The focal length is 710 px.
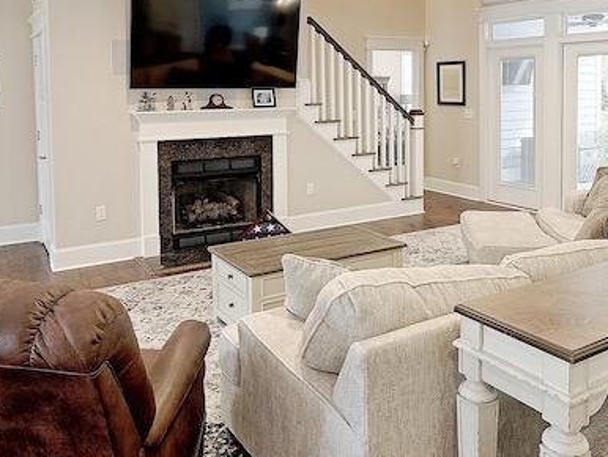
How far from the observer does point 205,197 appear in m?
7.06

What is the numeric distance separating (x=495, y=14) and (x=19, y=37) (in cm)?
516

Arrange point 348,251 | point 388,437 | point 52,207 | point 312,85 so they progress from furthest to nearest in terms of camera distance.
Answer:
point 312,85 > point 52,207 > point 348,251 > point 388,437

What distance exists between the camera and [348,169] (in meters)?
7.79

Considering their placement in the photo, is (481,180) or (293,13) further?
(481,180)

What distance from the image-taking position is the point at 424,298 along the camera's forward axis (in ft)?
6.74

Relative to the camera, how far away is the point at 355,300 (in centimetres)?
193

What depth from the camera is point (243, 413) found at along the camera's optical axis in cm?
276

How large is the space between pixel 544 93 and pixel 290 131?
2871 millimetres

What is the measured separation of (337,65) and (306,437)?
6.01m

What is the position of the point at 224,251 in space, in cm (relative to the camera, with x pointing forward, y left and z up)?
(447, 50, -15)

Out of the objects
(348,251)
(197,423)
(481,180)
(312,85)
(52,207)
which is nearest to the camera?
(197,423)

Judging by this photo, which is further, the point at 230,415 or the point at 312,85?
the point at 312,85

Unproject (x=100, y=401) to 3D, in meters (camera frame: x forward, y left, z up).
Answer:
(1.72, 0.49, -0.42)

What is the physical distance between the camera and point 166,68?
6.48 meters

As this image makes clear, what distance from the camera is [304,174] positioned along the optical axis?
7505 millimetres

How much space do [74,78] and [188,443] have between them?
4.51 metres

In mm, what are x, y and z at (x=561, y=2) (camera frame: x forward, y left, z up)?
(7421, -2712, 2373)

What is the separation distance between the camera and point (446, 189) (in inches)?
377

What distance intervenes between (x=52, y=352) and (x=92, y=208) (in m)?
4.90

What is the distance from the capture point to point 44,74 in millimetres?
6197

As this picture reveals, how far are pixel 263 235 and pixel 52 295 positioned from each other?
364 cm

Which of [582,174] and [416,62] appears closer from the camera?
[582,174]
